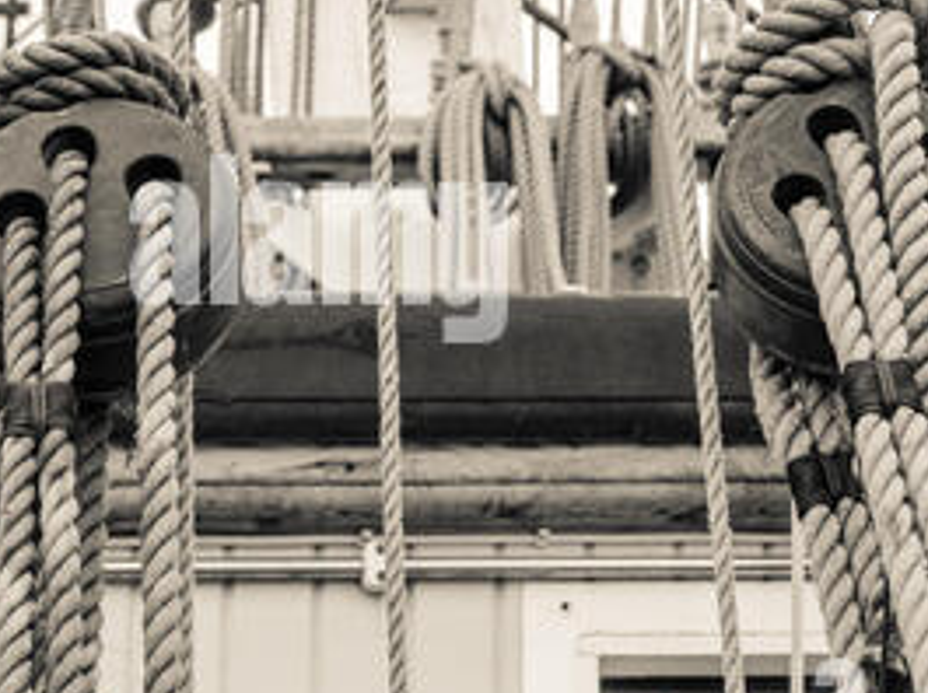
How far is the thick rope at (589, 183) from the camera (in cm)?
552.2
